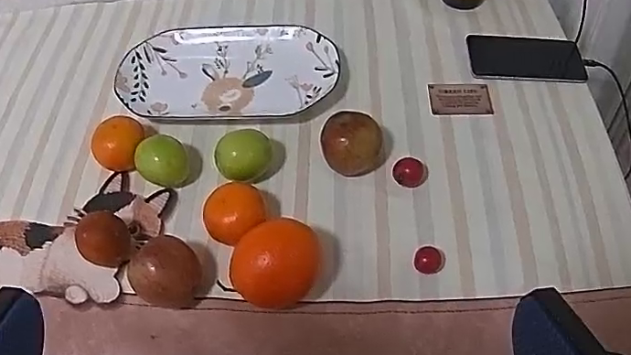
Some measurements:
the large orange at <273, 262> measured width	3.1 in
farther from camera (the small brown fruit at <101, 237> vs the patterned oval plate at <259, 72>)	the patterned oval plate
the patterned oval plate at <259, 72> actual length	11.1 in
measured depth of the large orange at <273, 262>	18.8 in
